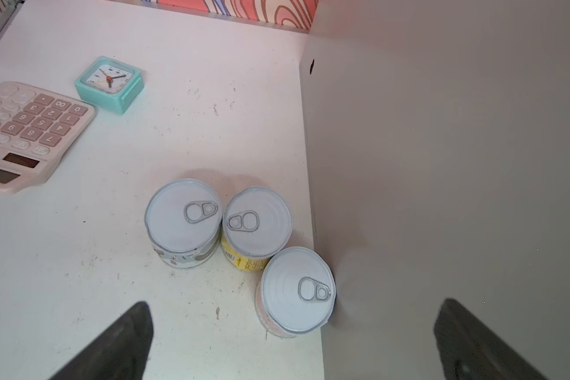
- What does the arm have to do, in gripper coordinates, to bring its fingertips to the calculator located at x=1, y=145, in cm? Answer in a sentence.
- Shift 32.3 centimeters to the left, 5.2 centimeters down and 23.8 centimeters forward.
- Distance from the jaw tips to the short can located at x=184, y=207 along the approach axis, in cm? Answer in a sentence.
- The fingertips would come level with the short can located at x=184, y=207 after a forward move of 18.5 centimeters.
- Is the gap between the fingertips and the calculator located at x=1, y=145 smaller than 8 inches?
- Nope.
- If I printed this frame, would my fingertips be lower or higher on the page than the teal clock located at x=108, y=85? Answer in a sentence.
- The fingertips are lower in the frame.
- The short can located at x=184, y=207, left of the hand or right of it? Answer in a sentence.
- Compared with the jaws, the short can located at x=184, y=207 is off to the left.
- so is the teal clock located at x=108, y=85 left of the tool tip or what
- Yep.
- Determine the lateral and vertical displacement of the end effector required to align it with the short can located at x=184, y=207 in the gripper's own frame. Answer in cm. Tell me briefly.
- Move 10.9 centimeters to the left and 9.4 centimeters down.
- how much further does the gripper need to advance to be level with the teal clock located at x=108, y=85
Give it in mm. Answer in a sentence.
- Ignoring sideways offset, the teal clock located at x=108, y=85 is ahead of the fingertips along the gripper's axis by 336 millimeters.
